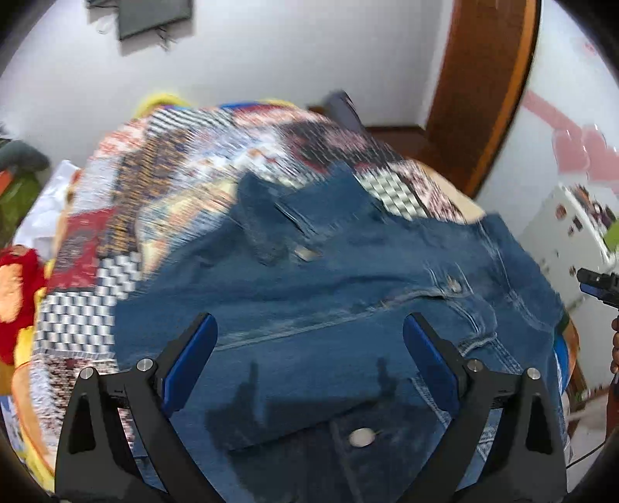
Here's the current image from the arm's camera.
Please estimate how far the metal button at pixel (360, 438) lies from the patchwork bedspread at pixel (128, 201).
Options: 0.492 m | 0.165 m | 0.237 m | 0.341 m
=> 0.492 m
Find the depth of point (273, 389).
Options: 0.765 m | 0.180 m | 0.371 m
=> 0.180 m
What's the distance between point (303, 144) and the blue denim jacket at pixel (329, 293)?
Options: 0.320 m | 0.580 m | 0.177 m | 0.098 m
=> 0.320 m
